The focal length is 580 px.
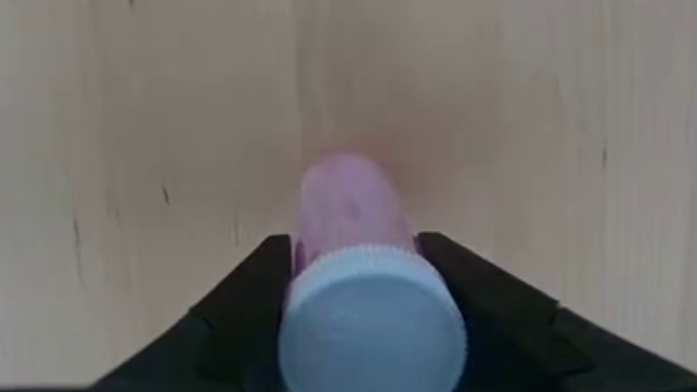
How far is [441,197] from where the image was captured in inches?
5.62

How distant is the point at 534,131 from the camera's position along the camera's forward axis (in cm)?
13.9

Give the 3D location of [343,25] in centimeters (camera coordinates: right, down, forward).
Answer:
(-0.1, -3.9, 13.1)

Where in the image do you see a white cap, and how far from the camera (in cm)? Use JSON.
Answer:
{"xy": [373, 342], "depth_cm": 8.1}

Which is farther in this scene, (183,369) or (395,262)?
(395,262)

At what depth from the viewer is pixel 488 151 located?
0.460 ft

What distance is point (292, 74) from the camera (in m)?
0.133

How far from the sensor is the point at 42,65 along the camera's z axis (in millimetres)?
130

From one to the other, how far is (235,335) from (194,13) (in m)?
0.088

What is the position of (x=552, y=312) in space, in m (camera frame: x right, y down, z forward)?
(0.025, 0.014, 0.075)

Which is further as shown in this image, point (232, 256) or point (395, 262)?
point (232, 256)

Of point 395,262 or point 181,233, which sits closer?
point 395,262

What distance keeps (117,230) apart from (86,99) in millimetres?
33

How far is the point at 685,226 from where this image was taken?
0.147m

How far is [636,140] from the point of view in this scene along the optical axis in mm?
141

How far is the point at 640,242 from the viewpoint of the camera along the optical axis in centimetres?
14.8

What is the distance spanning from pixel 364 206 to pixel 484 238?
5.1cm

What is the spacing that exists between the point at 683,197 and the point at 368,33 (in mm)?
86
